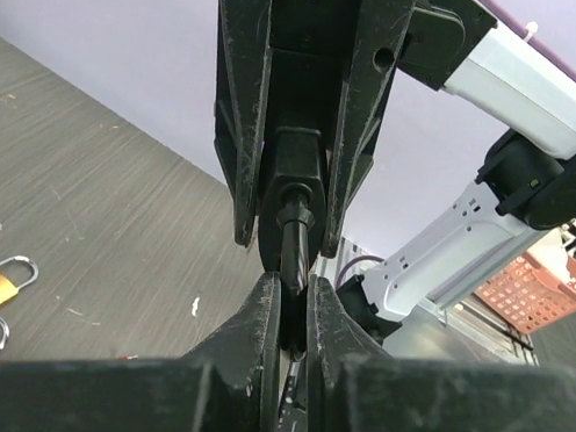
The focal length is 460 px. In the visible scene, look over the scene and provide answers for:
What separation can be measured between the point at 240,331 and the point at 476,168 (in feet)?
2.555

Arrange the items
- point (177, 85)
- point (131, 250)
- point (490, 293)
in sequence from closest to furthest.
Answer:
point (131, 250), point (177, 85), point (490, 293)

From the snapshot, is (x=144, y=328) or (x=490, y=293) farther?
(x=490, y=293)

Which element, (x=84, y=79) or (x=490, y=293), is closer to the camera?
(x=84, y=79)

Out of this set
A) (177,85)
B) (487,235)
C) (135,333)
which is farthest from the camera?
(177,85)

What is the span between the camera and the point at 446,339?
2.847ft

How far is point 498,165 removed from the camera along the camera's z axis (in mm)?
464

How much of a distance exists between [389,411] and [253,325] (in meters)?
0.068

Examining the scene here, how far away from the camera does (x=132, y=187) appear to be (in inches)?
27.24

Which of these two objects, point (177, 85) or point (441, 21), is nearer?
point (441, 21)

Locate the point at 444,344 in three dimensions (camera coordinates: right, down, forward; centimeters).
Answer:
(29.8, 24.5, 85.3)

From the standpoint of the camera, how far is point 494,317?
41.04 inches

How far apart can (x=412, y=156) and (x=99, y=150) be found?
518mm

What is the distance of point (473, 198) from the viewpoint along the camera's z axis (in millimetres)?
484

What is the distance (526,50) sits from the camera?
0.329 m

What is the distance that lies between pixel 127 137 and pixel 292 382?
476 millimetres

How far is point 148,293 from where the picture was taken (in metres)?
0.573

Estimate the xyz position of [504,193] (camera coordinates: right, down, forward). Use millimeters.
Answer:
(222, -23, 462)

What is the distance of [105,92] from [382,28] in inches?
29.67

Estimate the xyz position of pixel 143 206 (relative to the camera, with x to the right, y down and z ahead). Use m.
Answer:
(-0.213, -0.014, 0.677)

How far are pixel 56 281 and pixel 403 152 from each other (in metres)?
0.576

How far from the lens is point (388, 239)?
35.59 inches

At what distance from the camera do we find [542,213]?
0.433m
